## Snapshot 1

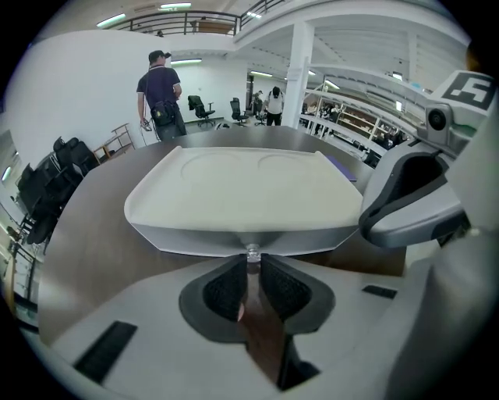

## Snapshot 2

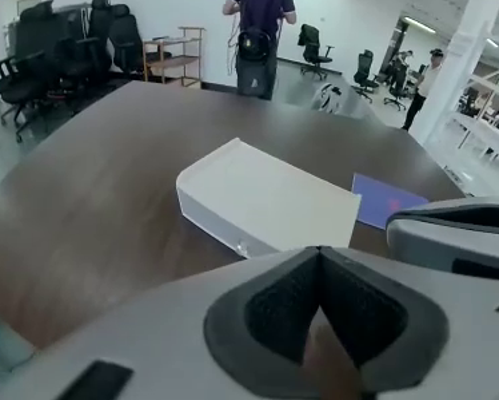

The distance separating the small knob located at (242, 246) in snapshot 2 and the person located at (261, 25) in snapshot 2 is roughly 1.620m.
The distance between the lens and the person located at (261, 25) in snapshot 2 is 1.188m.
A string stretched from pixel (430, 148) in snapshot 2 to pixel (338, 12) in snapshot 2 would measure 4.059m.
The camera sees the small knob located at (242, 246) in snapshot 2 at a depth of 0.283m.
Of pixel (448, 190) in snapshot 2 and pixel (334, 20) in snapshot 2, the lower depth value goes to pixel (448, 190) in snapshot 2.
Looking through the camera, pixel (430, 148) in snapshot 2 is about 1.718m away.
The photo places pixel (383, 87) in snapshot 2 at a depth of 4.092m.
